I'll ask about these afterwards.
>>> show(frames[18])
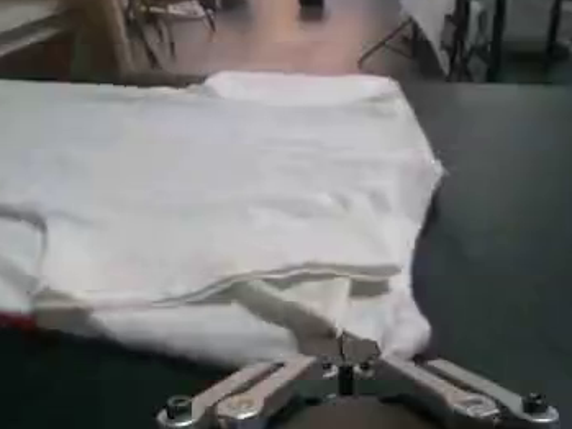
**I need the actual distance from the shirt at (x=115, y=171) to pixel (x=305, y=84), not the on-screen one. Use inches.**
9 in.

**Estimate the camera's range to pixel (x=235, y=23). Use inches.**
186 in.

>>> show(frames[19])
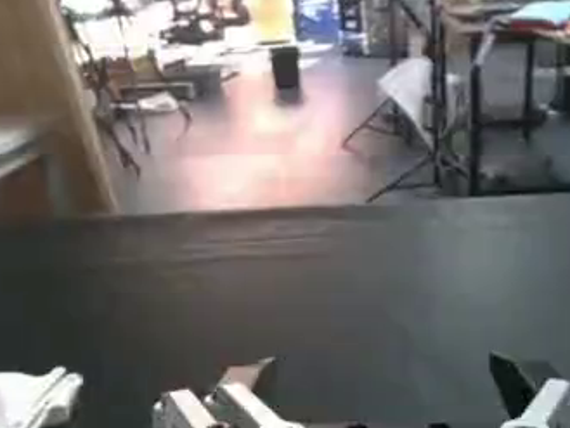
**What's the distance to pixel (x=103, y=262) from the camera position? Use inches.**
23 in.

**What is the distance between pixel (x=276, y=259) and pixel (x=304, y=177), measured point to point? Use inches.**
110 in.

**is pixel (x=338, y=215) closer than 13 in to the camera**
No.

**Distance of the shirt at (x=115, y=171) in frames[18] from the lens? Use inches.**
16 in.

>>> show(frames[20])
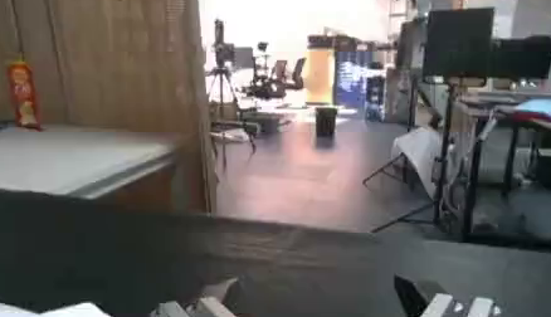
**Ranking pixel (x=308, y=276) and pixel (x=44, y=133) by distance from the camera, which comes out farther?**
Pixel (x=44, y=133).

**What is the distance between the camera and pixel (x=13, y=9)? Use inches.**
62 in.

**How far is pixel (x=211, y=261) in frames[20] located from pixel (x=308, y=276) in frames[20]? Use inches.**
5 in.

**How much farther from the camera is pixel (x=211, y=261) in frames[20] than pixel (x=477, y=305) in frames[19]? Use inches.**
4 in.

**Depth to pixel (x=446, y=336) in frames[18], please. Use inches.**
10 in.

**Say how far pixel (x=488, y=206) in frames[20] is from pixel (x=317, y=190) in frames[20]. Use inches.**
54 in.

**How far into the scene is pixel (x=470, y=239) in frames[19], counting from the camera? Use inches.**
20 in.

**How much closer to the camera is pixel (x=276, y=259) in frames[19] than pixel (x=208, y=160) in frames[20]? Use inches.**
25 in.

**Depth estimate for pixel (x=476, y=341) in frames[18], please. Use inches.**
9 in.

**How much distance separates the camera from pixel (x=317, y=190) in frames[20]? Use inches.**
137 in.

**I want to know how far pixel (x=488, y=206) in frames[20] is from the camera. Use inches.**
122 in.

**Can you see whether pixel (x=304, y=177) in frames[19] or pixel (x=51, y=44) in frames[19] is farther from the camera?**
Pixel (x=304, y=177) in frames[19].

